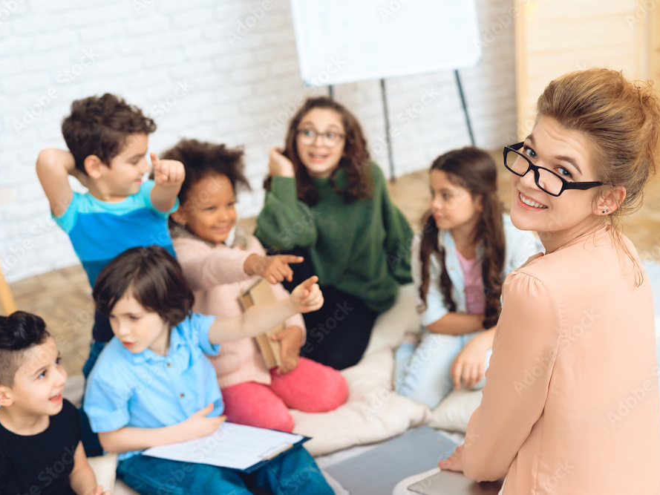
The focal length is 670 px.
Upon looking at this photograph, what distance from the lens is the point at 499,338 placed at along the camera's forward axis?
86cm

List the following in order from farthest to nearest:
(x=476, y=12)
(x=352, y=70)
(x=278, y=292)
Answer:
(x=476, y=12) > (x=352, y=70) > (x=278, y=292)

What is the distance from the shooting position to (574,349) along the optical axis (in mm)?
824

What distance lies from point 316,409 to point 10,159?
1899mm

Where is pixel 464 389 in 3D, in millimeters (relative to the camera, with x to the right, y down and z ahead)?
(348, 367, 1726)

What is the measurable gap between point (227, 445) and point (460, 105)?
284 cm

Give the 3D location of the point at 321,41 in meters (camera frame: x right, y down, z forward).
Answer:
(-0.04, -0.89, 2.91)

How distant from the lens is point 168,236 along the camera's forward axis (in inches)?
67.7

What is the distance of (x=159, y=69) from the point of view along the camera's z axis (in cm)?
306

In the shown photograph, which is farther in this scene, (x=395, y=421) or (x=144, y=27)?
(x=144, y=27)

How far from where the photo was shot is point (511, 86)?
3949 millimetres

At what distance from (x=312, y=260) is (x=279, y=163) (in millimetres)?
319

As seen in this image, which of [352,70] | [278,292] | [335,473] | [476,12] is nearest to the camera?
[335,473]

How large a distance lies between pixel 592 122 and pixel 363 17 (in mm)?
2270

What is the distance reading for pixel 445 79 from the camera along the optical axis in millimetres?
3725

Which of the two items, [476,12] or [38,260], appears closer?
[38,260]

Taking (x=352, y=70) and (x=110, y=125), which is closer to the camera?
(x=110, y=125)

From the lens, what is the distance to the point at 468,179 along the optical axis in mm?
1690

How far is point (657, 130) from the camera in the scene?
83 cm

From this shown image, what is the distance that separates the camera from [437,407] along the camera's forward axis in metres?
1.71

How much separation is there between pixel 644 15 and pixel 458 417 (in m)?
2.63

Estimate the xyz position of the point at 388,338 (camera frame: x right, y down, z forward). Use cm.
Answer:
(18, 28, 204)

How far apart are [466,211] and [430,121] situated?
7.13ft
